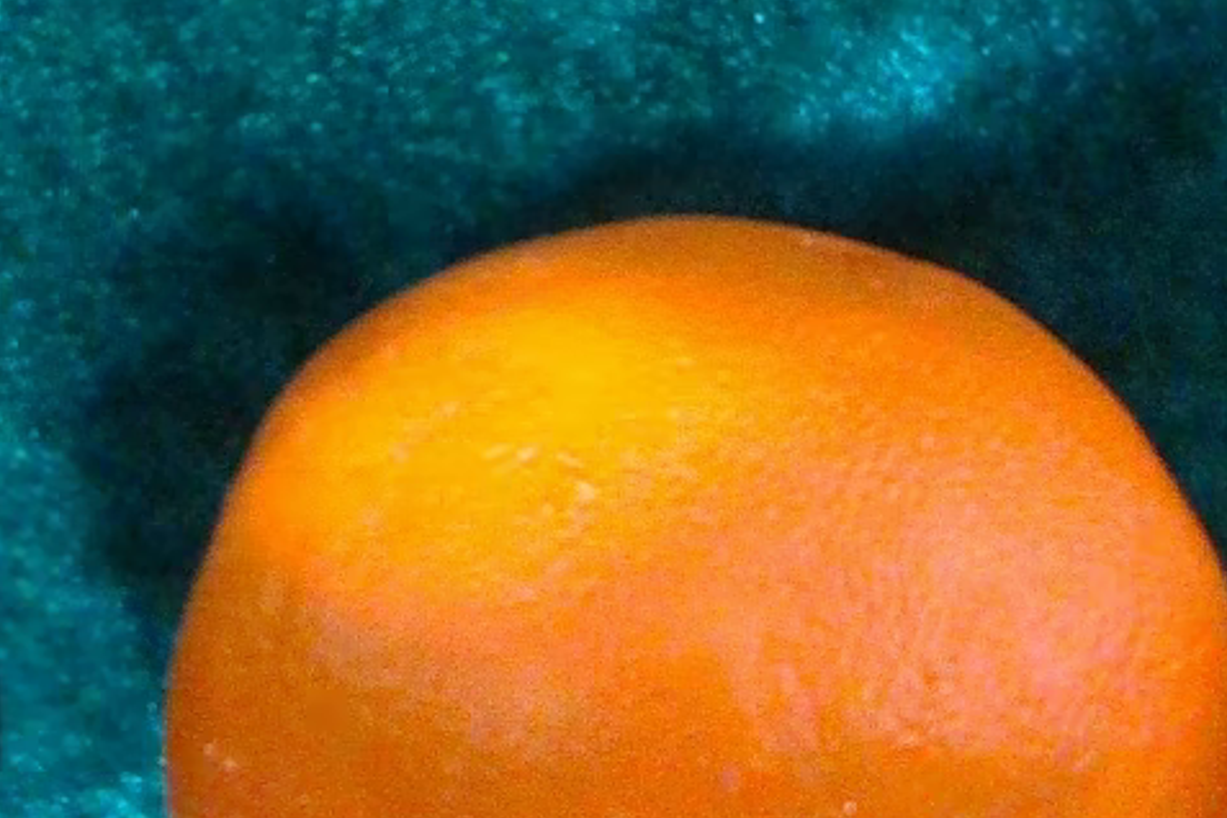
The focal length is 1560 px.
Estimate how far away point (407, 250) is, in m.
0.132
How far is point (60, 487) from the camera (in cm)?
14.0
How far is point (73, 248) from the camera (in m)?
0.131
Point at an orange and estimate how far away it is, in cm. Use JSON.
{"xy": [682, 533], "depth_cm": 9.1}
